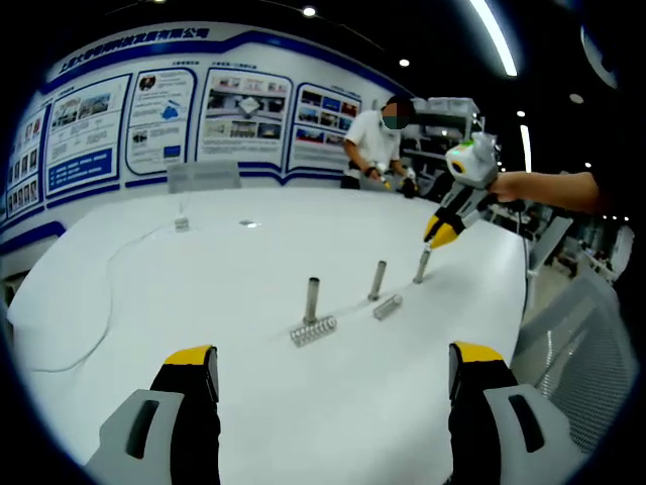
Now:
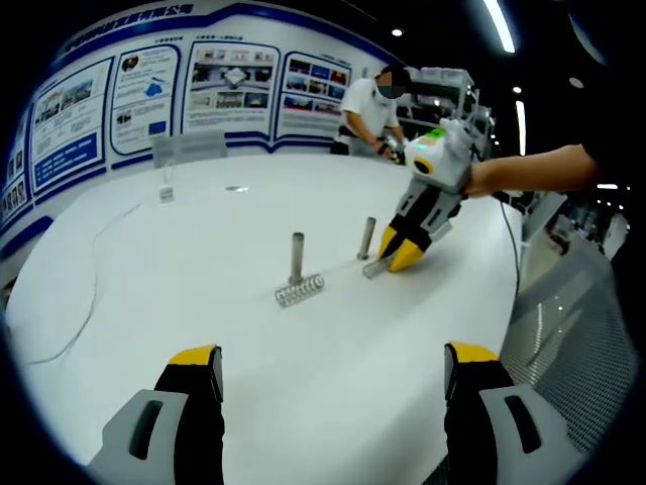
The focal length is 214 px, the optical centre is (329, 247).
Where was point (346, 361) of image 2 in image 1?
[357, 397]
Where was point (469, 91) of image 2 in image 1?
[475, 120]
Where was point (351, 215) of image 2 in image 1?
[363, 256]
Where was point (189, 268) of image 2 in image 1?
[205, 302]
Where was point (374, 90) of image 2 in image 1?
[380, 122]
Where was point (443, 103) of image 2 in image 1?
[451, 133]
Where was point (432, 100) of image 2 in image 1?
[440, 131]
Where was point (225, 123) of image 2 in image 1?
[239, 153]
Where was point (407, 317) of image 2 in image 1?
[415, 356]
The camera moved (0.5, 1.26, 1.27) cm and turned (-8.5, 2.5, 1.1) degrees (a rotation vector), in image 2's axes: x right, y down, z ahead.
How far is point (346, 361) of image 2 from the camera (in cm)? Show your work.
In image 1: (357, 397)
Lens distortion: too large to triangulate
Depth by eye ≈ 15.6 cm
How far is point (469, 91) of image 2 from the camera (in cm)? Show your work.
In image 1: (475, 120)
Lens distortion: too large to triangulate
Depth by eye ≈ 149.6 cm
